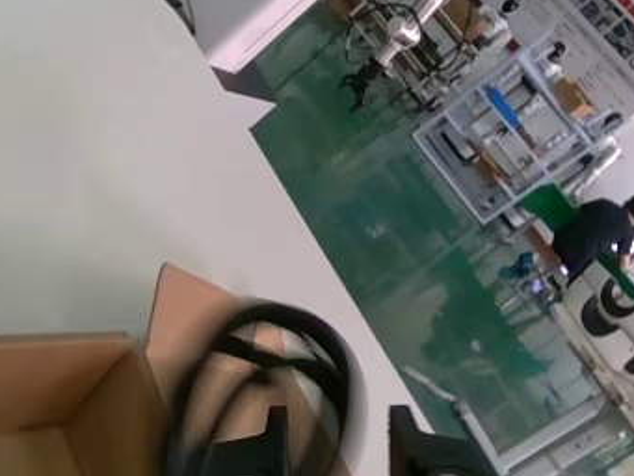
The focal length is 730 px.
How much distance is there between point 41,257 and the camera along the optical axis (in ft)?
1.30

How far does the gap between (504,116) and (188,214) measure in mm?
5425

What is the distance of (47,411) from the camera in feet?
1.03

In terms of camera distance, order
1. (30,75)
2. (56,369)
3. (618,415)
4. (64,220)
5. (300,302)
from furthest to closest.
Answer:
(618,415), (300,302), (30,75), (64,220), (56,369)

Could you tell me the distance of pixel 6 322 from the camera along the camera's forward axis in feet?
1.15

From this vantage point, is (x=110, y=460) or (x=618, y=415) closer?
(x=110, y=460)

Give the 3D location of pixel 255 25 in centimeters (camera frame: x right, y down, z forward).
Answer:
(-18.2, -63.1, 211.3)

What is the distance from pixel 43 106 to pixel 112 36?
185mm

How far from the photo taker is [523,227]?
601.6 cm

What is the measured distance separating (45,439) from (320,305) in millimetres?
348

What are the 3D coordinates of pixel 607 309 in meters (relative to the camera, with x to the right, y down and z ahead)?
(0.677, 0.165, 1.718)

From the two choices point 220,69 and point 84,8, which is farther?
point 220,69

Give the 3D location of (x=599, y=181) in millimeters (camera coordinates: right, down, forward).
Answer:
(2443, -493, 6261)

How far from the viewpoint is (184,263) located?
510 mm

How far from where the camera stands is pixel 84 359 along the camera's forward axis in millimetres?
304

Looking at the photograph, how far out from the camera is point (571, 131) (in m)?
5.54

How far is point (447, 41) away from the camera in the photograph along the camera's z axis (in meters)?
6.35

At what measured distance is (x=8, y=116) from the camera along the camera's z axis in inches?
17.62

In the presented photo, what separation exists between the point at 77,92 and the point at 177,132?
0.12 meters

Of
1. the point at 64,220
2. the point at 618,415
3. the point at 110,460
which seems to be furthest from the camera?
the point at 618,415

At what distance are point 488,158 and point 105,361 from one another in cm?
572.4

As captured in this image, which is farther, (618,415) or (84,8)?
(618,415)

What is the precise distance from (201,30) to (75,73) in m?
1.66
